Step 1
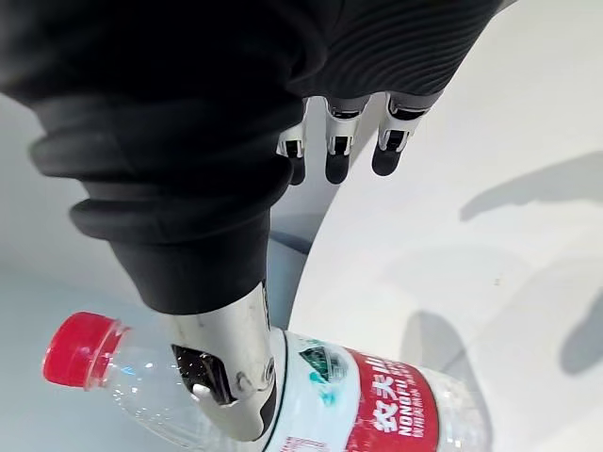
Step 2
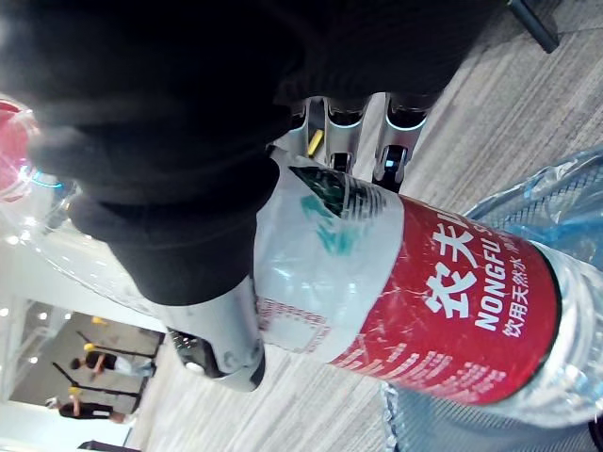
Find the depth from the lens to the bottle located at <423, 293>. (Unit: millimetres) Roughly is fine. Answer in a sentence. The bottle located at <423, 293> is at a depth of 86 mm.
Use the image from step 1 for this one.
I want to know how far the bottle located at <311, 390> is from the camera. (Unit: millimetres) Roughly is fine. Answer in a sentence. The depth of the bottle located at <311, 390> is 122 mm.
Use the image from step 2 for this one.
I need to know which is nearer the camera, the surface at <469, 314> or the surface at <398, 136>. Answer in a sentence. Of the surface at <469, 314> and the surface at <398, 136>, the one in front from the camera's view is the surface at <469, 314>.
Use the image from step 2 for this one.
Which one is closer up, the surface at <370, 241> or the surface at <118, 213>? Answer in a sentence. Looking at the surface at <370, 241> and the surface at <118, 213>, what sits nearer the lens is the surface at <118, 213>.
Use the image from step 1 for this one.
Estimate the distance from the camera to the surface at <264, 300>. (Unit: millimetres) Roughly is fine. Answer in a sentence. As far as I can tell, the surface at <264, 300> is 79 mm from the camera.
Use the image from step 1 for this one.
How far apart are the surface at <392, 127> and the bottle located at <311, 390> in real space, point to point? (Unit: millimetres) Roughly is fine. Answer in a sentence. The direct distance between the surface at <392, 127> and the bottle located at <311, 390> works out to 124 mm.
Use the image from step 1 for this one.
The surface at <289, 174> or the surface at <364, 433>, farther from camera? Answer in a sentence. Seen from the camera, of the surface at <289, 174> and the surface at <364, 433> the further one is the surface at <364, 433>.
